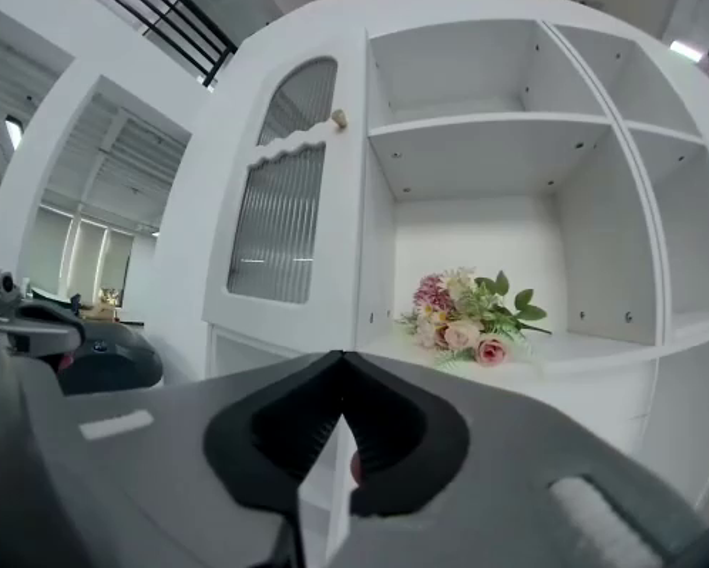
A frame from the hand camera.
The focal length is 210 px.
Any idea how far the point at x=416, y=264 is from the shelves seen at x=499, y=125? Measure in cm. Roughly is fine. Roughly 31 centimetres.
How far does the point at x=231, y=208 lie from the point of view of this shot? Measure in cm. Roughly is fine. Roughly 35 centimetres.
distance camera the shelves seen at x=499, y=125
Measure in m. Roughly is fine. Roughly 0.22 metres.
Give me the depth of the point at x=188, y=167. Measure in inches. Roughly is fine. Roughly 38 inches.
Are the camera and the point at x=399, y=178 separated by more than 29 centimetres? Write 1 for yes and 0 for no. 1
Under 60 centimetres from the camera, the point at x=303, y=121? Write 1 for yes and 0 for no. 1
